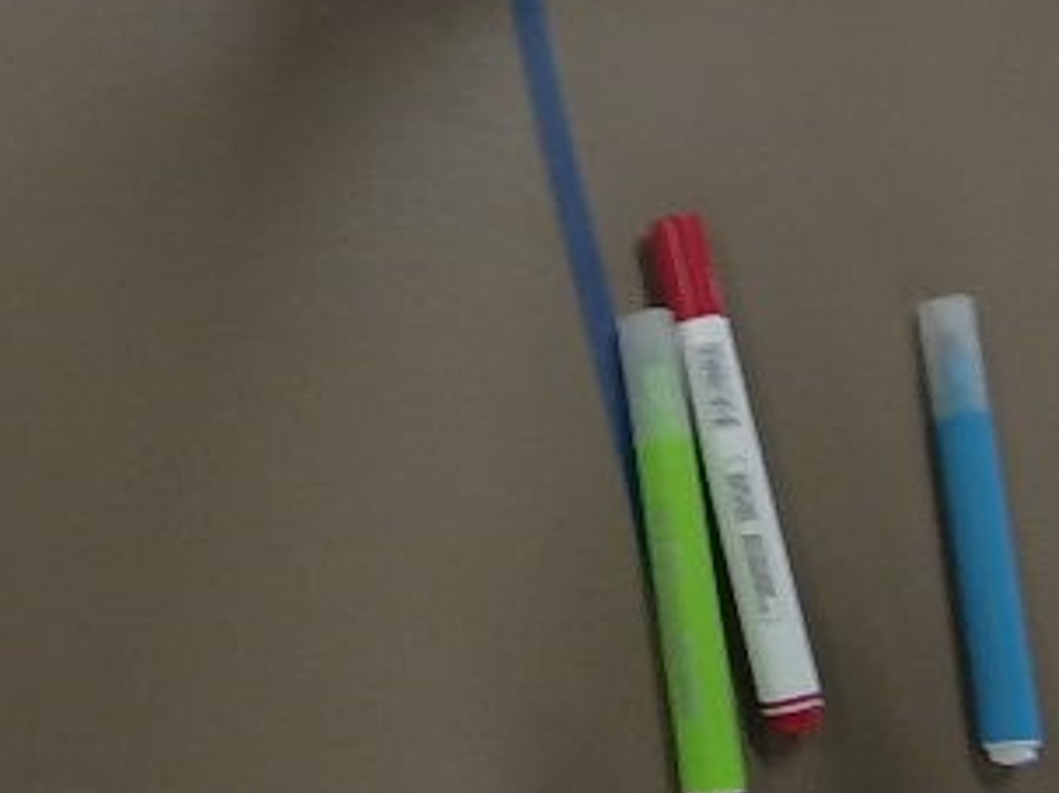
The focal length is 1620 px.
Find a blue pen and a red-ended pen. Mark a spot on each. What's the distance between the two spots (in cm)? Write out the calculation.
Blue pen: pixel (1004, 703), depth ≈ 44.0 cm
Red-ended pen: pixel (756, 564), depth ≈ 42.8 cm
Offset in the image plane ≈ 8.0 cm
Depth offset = 44.0 − 42.8 = 1.2 cm
Straight-line distance = √(offset in the image plane² + depth offset²) = √(8.0² + 1.2²) = 8.1 cm
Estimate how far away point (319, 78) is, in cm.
44.5
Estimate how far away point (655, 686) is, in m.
0.42
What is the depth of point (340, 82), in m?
0.45
